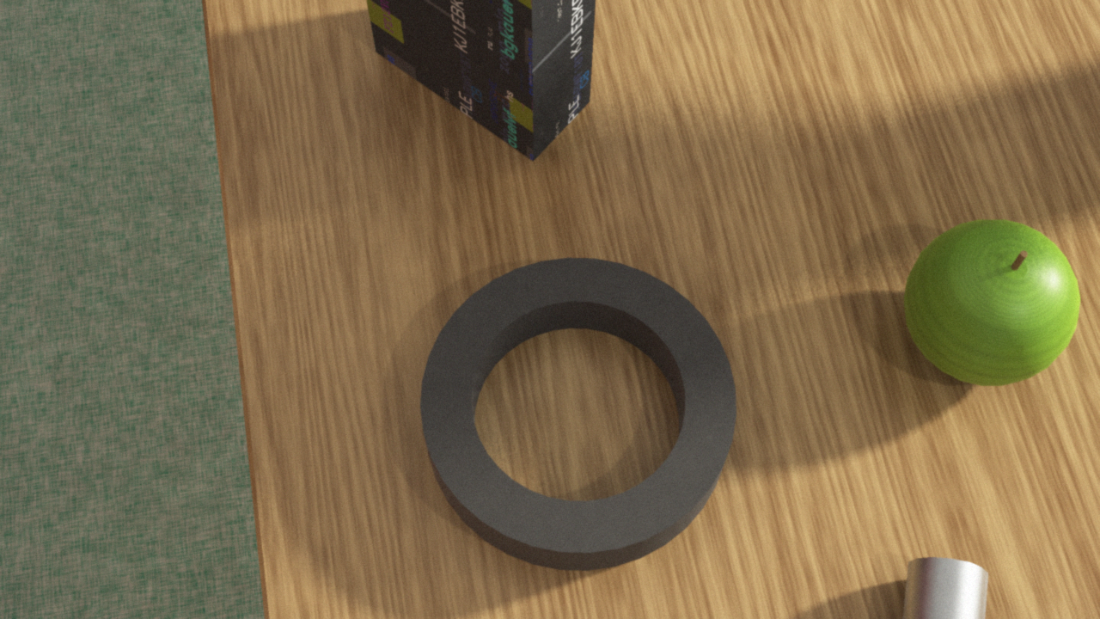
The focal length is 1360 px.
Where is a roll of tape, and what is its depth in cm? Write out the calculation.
Position in the image: (616, 314)
Edges: (421, 414), (736, 414)
Size in the image = 736 - 421 = 315 px
True size ≈ 11.1 cm
Distance from the camera = focal length × true size / size in the image = 1360 × 11.1 / 315 = 47.9 cm
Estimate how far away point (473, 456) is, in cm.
47.3
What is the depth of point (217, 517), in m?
1.209
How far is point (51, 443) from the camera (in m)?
1.238
